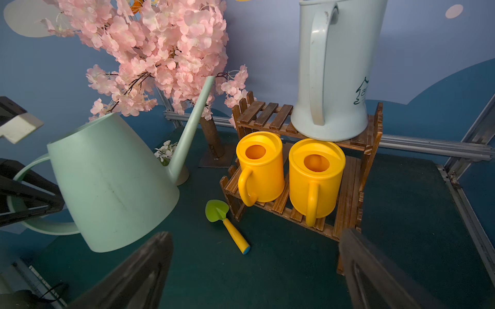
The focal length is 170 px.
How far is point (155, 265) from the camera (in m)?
0.08
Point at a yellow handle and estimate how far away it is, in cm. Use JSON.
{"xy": [227, 224], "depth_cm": 50.3}
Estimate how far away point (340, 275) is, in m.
0.40
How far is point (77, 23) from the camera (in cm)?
38.4
